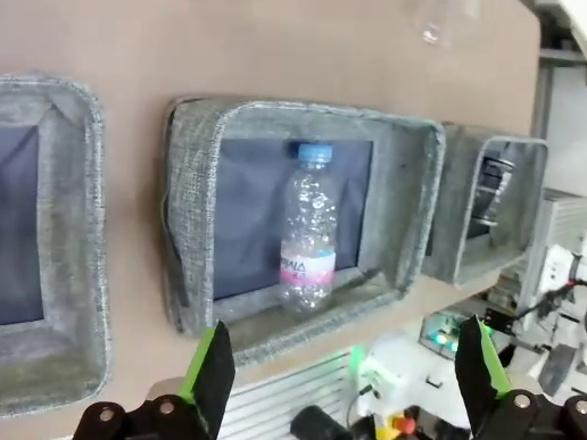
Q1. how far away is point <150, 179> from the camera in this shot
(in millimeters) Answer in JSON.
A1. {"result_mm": 331}

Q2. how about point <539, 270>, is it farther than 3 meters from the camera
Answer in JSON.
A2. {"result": false}

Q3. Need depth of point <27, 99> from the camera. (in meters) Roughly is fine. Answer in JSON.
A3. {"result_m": 0.24}

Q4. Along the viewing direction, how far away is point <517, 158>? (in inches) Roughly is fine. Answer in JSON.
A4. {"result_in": 27}

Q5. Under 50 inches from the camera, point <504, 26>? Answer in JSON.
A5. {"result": true}

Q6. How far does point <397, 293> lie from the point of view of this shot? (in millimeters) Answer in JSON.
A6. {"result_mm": 480}

